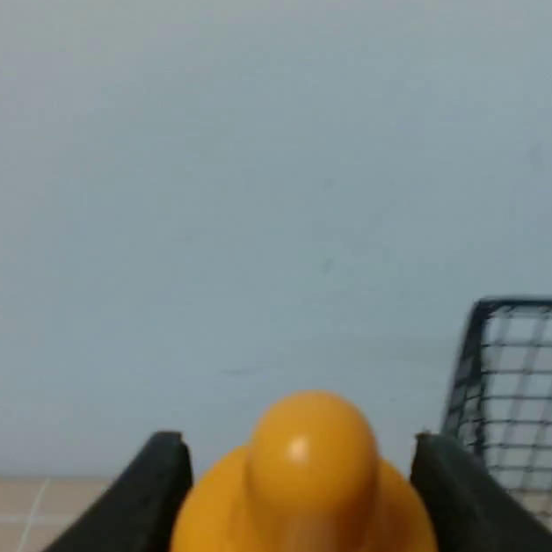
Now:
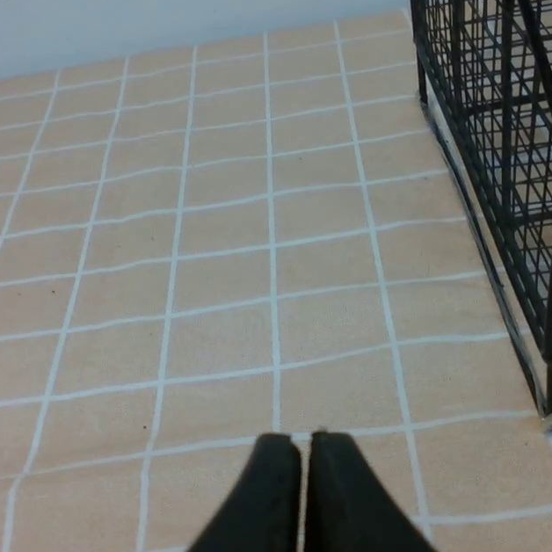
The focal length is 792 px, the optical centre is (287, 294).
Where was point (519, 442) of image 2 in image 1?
out of view
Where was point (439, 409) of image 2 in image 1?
out of view
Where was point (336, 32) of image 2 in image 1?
hidden
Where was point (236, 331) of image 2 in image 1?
out of view
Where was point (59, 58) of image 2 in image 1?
[72, 464]
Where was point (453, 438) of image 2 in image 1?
out of view
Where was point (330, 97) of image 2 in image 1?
out of view
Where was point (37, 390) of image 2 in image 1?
out of view
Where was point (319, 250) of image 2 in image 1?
out of view
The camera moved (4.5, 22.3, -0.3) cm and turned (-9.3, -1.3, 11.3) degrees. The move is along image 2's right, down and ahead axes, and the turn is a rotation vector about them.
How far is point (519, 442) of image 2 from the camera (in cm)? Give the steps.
Match in image 1: out of view, so can't triangulate
Depth ≈ 27.6 cm
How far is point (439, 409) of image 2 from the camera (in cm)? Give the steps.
Match in image 1: out of view, so can't triangulate
Depth ≈ 29.2 cm
